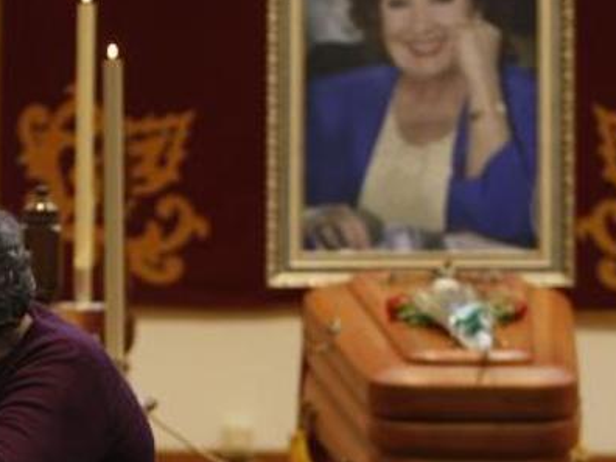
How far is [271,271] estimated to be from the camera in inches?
657

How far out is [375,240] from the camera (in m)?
16.7

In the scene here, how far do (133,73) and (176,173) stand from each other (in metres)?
0.35

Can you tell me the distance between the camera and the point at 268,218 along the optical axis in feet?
54.6

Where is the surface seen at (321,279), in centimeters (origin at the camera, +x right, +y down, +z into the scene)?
(4, 15, 1662)

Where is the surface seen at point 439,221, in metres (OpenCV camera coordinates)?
(0.41, -0.03, 16.65)

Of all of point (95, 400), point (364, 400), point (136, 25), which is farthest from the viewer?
point (136, 25)

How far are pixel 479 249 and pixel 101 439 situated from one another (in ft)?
31.4

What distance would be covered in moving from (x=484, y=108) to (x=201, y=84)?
887 mm

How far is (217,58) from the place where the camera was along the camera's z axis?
16613 mm

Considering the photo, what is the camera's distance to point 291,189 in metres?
16.7

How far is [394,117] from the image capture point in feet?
54.7

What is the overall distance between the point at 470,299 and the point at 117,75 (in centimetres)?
256

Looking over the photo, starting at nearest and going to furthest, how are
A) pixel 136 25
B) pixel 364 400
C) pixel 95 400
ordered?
pixel 95 400
pixel 364 400
pixel 136 25

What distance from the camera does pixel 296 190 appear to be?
1667 centimetres

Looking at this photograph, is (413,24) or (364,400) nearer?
(364,400)

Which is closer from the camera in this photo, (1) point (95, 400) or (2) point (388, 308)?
(1) point (95, 400)

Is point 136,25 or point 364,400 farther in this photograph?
point 136,25

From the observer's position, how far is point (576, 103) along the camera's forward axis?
16.6m

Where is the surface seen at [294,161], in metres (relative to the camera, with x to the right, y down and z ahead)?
(-0.04, -0.22, 16.67)

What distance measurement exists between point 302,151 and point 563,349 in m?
5.17

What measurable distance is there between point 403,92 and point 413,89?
31mm

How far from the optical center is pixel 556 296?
12873 millimetres
